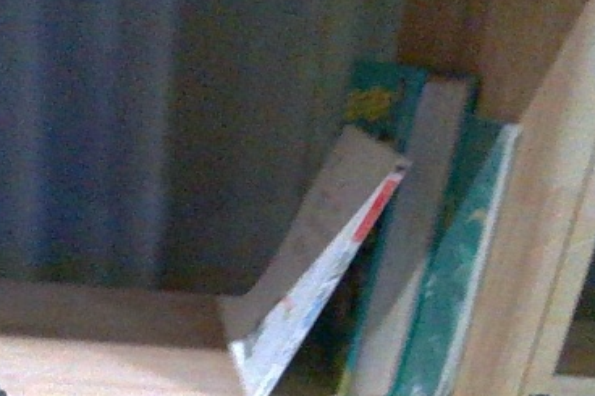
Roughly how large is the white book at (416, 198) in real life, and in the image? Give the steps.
Real size ≈ 24.1 cm
Endpoints: (364, 395), (449, 78)
Size in pixels = √((449 − 364)² + (395 − 78)²) = 328 px
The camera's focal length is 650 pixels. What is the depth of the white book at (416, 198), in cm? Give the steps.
Distance = focal length × real size / size in pixels = 650 × 24.1 / 328 = 47.8 cm
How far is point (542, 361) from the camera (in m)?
0.375
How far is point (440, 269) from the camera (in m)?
0.443
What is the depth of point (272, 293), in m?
0.529
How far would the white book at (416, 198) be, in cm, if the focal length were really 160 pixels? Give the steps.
Distance = focal length × real size / size in pixels = 160 × 24.1 / 328 = 11.8 cm
